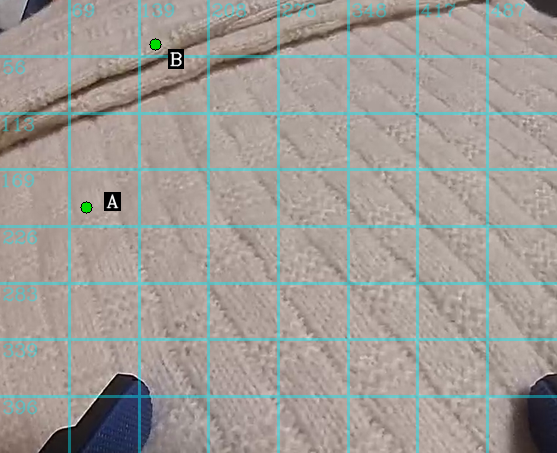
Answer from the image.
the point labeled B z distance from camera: 8 inches
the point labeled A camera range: 7 inches
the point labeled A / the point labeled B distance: 4 inches
